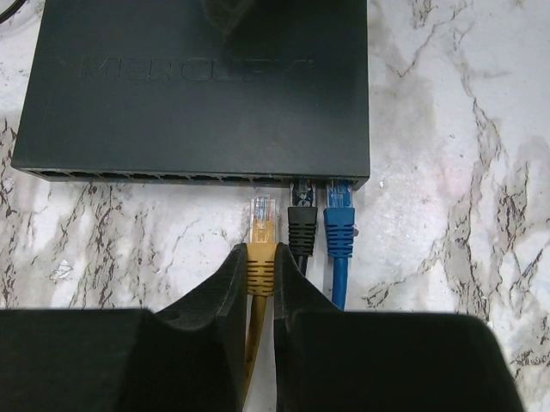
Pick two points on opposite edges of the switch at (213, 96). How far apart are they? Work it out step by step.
Actual size ≈ 15.7 cm
Opposite edges: (26, 96), (368, 96)
Size in pixels = 368 - 26 = 342 px
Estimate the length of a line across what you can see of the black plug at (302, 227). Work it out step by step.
Actual size ≈ 1.2 cm
Opposite edges: (289, 227), (315, 227)
Size in pixels = 315 - 289 = 26 px
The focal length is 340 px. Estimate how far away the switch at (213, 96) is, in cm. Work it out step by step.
Distance = focal length · actual size / size in pixels = 340 · 15.7 / 342 = 15.6 cm
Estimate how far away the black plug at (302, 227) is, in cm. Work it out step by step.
Distance = focal length · actual size / size in pixels = 340 · 1.2 / 26 = 15.7 cm
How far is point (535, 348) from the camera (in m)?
0.151
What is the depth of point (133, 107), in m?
0.152
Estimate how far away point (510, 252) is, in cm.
15.9
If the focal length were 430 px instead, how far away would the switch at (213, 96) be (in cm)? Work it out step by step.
Distance = focal length · actual size / size in pixels = 430 · 15.7 / 342 = 19.7 cm
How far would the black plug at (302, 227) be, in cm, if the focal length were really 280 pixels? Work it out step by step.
Distance = focal length · actual size / size in pixels = 280 · 1.2 / 26 = 12.9 cm
